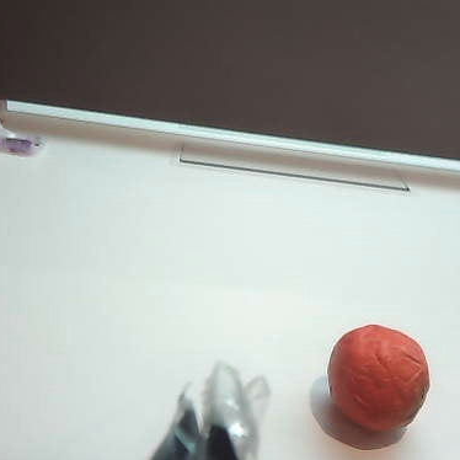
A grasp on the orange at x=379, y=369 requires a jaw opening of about 7.0 cm.
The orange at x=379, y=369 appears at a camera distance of 38.8 cm.
